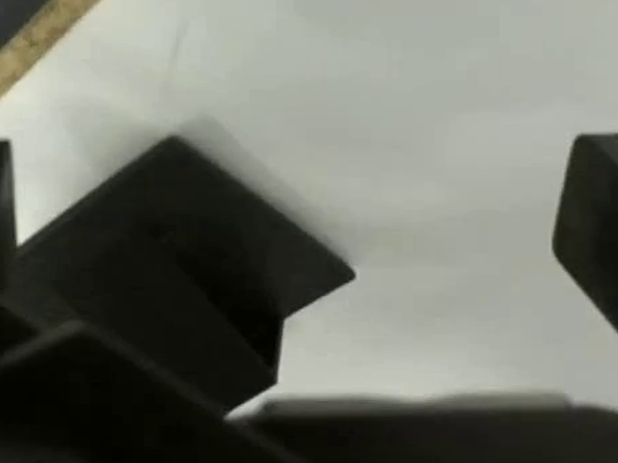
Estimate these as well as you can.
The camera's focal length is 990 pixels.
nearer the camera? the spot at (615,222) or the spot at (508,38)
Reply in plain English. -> The spot at (615,222) is closer.
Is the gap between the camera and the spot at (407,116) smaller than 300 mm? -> Yes
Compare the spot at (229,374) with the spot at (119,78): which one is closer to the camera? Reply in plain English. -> The nearer one is the spot at (119,78).
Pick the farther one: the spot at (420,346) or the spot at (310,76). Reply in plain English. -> The spot at (420,346) is more distant.
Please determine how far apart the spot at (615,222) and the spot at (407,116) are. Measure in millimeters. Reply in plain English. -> About 67 mm, straight-line.
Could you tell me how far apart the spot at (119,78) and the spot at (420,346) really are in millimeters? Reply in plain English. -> About 114 mm apart.
